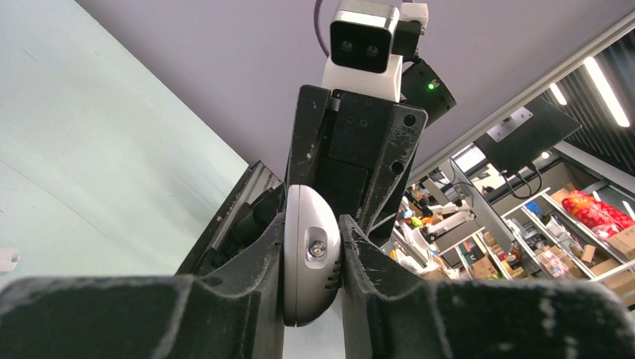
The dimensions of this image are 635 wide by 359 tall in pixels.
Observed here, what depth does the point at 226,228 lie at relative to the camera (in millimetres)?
598

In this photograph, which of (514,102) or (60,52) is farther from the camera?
(514,102)

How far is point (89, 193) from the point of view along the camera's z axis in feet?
1.430

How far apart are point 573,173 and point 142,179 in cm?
490.3

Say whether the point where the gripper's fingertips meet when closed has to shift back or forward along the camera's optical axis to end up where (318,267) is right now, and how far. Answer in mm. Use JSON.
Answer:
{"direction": "back", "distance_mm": 50}

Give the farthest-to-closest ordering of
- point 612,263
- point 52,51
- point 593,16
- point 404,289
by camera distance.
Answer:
point 612,263
point 593,16
point 52,51
point 404,289

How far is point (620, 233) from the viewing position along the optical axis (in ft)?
10.561

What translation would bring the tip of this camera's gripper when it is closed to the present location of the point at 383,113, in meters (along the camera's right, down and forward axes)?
(0.046, -0.065, 0.075)

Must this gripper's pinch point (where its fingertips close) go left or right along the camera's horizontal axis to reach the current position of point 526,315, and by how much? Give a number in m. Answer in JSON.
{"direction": "right", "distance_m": 0.023}

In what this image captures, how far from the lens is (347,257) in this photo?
3.75 inches

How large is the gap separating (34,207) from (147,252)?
13.8 centimetres

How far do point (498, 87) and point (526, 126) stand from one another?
171 mm

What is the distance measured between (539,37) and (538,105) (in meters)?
0.206

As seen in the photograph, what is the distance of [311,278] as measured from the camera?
0.326 ft

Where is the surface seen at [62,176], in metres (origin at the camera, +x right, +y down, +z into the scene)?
(-0.340, -0.005, 0.421)

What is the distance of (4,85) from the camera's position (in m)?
0.438

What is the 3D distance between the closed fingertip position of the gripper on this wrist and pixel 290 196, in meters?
0.043

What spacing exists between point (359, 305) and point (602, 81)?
372.5 cm

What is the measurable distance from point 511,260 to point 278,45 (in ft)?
13.175

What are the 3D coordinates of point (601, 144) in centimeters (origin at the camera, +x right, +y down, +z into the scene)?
(312.1, -39.1, 353.1)

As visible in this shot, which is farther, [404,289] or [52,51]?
[52,51]

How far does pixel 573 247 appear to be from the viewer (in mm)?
3469

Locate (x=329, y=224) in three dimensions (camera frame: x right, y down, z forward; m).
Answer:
(0.003, 0.015, 0.107)

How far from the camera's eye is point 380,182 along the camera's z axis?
0.204 meters

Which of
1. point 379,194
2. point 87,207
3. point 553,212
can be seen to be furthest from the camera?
point 553,212

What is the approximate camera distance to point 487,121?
0.791m

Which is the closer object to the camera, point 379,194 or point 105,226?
point 379,194
